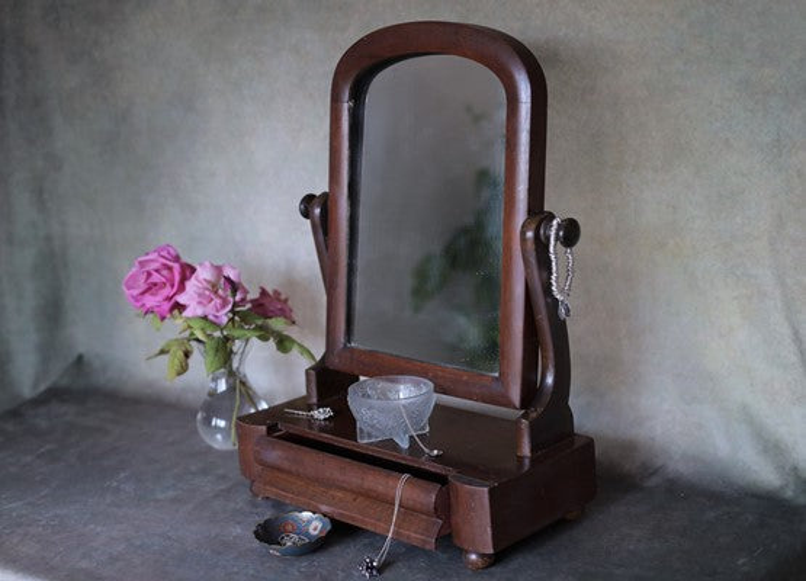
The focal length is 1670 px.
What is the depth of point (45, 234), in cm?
222.1
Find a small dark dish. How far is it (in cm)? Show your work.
Location: (292, 533)
Endpoints: (256, 538), (328, 527)
Size in the image = √((328 − 256)² + (538 − 527)²) = 73 px
Actual size ≈ 7.2 cm
Distance from the camera = focal length × actual size ÷ size in the image = 1670 × 7.2 ÷ 73 = 164.7 cm
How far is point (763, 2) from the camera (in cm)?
162.4
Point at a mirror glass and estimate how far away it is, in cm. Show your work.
Location: (430, 215)
Endpoints: (424, 360), (433, 55)
Size in the image = √((433 − 424)² + (360 − 55)²) = 305 px
Actual size ≈ 30.4 cm
Distance from the camera = focal length × actual size ÷ size in the image = 1670 × 30.4 ÷ 305 = 166.5 cm
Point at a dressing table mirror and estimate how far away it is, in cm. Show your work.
Location: (434, 301)
Endpoints: (430, 545), (439, 22)
Size in the image = √((439 − 430)² + (545 − 22)²) = 523 px
Actual size ≈ 51.3 cm
Distance from the camera = focal length × actual size ÷ size in the image = 1670 × 51.3 ÷ 523 = 163.8 cm
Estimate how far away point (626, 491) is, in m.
1.739
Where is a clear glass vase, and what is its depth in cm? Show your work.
Location: (227, 403)
Endpoints: (212, 446), (247, 343)
Size in the image = √((247 − 212)² + (446 − 343)²) = 109 px
Actual size ≈ 12.2 cm
Distance from the camera = focal length × actual size ÷ size in the image = 1670 × 12.2 ÷ 109 = 186.9 cm
